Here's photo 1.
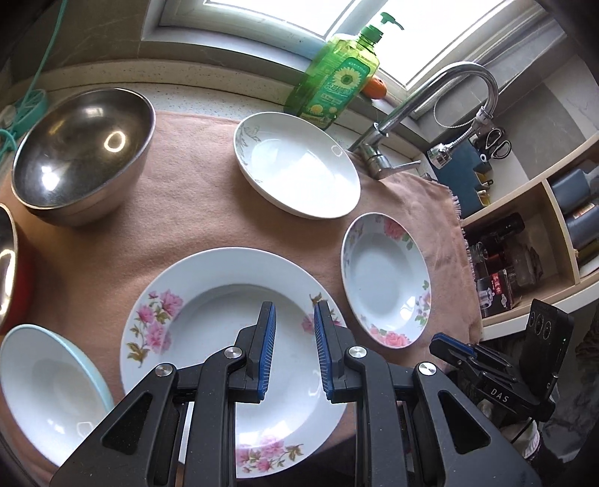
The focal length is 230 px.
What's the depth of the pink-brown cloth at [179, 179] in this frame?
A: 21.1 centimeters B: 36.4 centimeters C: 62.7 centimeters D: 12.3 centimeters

A

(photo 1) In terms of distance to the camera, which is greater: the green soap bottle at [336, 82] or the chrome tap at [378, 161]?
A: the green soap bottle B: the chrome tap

B

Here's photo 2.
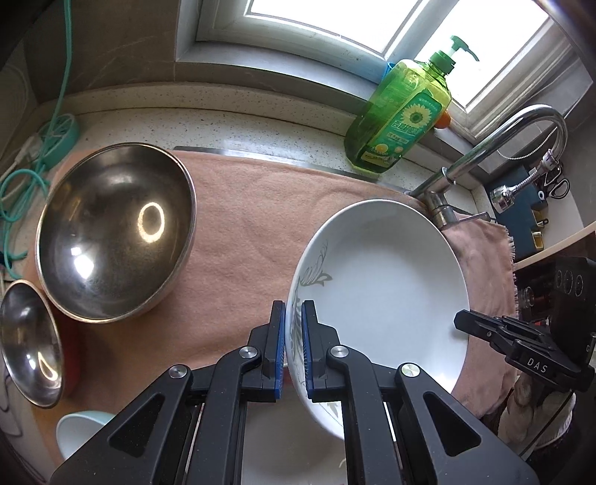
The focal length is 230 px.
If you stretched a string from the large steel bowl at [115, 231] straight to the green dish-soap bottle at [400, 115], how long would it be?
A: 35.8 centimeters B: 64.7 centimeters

A

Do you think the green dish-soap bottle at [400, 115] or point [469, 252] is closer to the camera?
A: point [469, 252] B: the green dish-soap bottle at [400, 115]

B

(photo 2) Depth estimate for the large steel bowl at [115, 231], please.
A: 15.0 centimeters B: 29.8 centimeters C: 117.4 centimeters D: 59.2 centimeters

A

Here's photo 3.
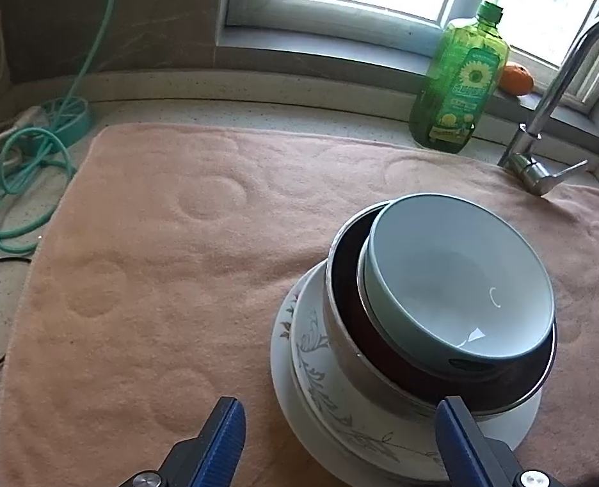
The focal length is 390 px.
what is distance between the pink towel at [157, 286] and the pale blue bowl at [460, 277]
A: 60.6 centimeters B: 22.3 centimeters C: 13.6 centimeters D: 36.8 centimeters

B

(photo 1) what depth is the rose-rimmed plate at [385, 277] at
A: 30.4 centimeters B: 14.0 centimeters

A

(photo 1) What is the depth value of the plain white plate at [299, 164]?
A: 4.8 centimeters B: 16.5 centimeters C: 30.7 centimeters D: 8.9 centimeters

C

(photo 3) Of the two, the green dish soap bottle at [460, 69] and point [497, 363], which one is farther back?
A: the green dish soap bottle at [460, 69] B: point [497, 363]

A

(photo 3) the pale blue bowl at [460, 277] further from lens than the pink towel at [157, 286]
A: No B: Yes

A

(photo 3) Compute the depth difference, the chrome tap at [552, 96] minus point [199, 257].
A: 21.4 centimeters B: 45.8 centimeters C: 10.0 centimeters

C

